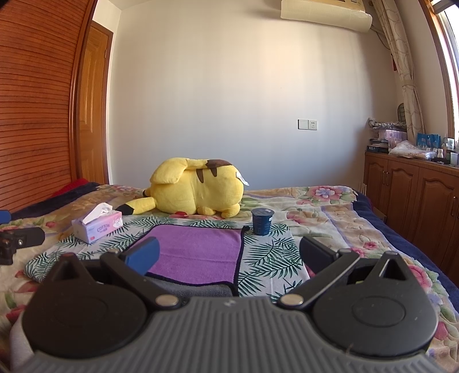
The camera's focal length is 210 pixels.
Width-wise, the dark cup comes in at 5.4 cm.
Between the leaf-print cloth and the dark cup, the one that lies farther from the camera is the dark cup.
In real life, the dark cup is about 8.2 cm long.
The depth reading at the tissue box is 52.1 cm.
